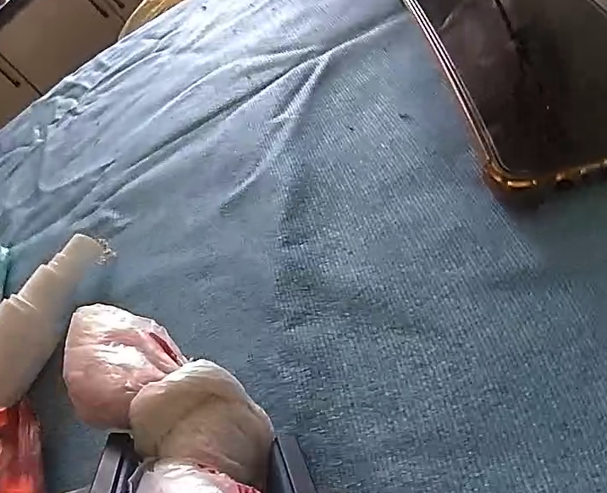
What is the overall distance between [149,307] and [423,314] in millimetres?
104

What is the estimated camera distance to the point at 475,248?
144 millimetres

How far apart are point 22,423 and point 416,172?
0.161 metres

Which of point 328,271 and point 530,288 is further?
point 328,271

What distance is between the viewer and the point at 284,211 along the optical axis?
0.188m

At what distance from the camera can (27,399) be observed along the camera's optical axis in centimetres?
18.5

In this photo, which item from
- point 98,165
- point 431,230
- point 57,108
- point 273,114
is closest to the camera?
point 431,230

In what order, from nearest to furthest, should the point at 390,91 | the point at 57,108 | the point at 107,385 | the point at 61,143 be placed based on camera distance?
the point at 107,385 < the point at 390,91 < the point at 61,143 < the point at 57,108

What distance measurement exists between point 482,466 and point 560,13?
0.174 metres

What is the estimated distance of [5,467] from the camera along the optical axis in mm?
136

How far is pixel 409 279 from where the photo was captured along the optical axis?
0.481ft

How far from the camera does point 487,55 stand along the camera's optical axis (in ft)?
0.606

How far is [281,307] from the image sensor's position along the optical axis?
0.160 m

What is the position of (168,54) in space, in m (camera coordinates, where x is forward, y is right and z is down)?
(0.358, -0.094, -0.144)

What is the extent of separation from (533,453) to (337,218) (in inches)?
3.91

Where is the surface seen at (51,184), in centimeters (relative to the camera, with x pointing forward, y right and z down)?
(30.9, -16.2, -4.4)

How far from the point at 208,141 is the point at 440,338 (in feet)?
0.521

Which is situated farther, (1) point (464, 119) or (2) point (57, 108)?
(2) point (57, 108)

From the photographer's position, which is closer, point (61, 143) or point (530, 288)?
point (530, 288)

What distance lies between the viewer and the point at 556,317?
0.120m

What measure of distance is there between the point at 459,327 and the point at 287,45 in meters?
0.201

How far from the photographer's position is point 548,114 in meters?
0.154

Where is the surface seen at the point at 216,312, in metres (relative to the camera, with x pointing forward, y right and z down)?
(0.170, -0.029, 0.022)
